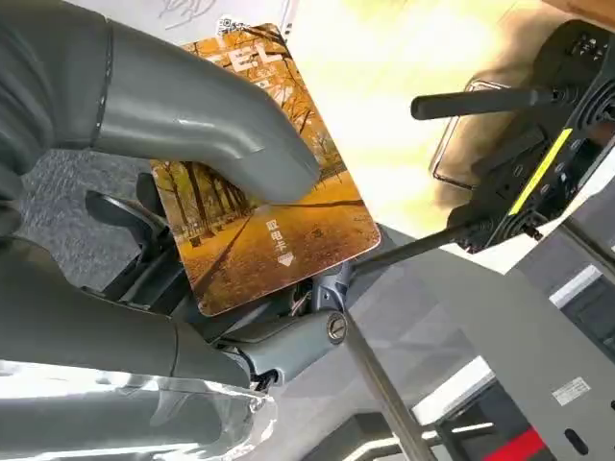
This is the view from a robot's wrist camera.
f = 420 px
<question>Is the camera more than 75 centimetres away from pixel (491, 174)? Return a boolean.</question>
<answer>False</answer>
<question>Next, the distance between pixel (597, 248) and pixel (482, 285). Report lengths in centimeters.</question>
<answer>39.9 centimetres.</answer>
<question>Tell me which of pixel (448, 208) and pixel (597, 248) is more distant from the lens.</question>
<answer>Pixel (597, 248).</answer>
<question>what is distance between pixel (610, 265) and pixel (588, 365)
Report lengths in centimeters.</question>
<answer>42.9 centimetres.</answer>
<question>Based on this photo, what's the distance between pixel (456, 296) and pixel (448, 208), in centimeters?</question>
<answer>73.8 centimetres.</answer>
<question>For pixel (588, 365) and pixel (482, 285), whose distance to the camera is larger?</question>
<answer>Pixel (482, 285).</answer>
